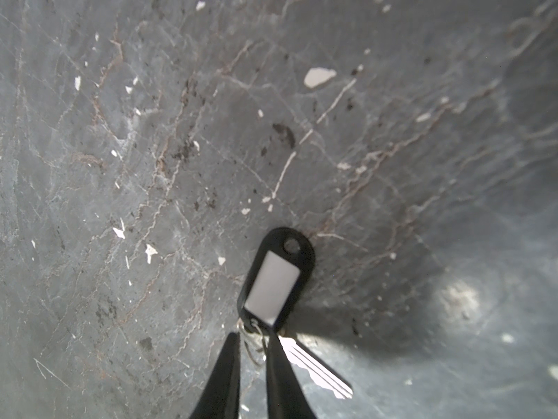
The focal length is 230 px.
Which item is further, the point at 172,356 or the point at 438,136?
the point at 172,356

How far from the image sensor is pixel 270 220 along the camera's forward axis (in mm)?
91

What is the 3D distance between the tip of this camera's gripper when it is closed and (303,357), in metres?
0.022

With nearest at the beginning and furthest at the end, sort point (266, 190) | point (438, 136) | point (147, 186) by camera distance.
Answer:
point (438, 136), point (266, 190), point (147, 186)

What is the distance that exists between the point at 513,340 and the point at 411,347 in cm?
2.6

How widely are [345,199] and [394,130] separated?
23mm

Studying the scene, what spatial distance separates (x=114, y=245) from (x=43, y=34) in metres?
0.108

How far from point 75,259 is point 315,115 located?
0.586 feet

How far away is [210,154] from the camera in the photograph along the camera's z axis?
93 millimetres

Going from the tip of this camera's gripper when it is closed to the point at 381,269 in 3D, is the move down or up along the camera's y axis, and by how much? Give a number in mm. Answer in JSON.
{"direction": "up", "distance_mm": 32}

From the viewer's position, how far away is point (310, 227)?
0.087m

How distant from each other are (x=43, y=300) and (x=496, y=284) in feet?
0.954

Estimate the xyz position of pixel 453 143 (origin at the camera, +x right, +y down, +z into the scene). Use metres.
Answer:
(0.046, -0.017, 0.068)

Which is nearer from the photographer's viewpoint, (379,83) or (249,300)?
(379,83)

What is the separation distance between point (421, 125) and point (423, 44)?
19 millimetres

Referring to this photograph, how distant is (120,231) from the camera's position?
12.4 centimetres

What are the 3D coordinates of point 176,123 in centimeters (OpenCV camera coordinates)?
(-4.3, -3.4, 9.5)

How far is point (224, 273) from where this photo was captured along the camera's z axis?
0.347 ft

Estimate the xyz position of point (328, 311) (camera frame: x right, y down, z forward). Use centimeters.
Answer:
(1.8, 3.7, 9.3)

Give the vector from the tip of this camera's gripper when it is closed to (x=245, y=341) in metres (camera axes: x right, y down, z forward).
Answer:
(-0.007, 0.008, 0.016)

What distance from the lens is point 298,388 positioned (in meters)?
0.066

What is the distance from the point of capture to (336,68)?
0.072 m

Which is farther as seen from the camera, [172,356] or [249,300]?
[172,356]

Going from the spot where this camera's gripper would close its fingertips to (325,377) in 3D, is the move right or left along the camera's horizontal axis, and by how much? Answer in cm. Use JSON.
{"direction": "right", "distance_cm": 2.8}

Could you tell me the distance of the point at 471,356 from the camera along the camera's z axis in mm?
80

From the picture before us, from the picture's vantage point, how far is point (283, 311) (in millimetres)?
94

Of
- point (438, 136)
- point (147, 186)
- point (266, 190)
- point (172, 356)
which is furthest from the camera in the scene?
point (172, 356)
